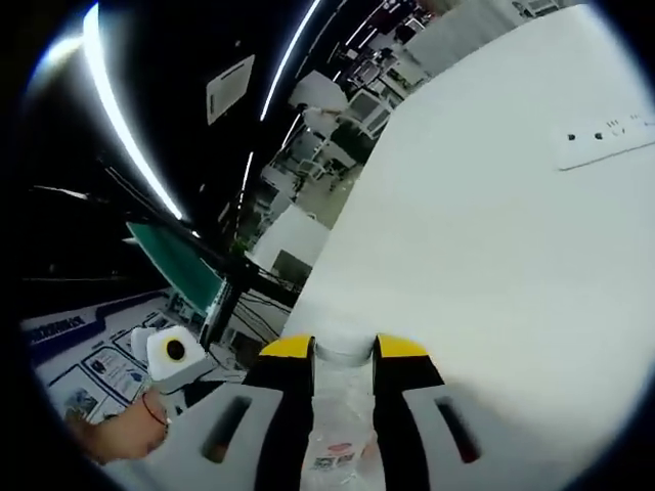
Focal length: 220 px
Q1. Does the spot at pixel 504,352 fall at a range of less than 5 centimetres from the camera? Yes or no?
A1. no

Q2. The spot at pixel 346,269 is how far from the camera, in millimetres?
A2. Estimated at 339 millimetres.

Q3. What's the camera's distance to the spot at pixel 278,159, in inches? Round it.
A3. Its depth is about 201 inches.

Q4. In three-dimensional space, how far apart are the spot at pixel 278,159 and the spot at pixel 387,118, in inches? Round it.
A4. 140 inches or so.

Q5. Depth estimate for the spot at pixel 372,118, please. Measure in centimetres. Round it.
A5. The camera is 237 centimetres from the spot at pixel 372,118.

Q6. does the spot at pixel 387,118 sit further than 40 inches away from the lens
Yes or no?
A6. yes

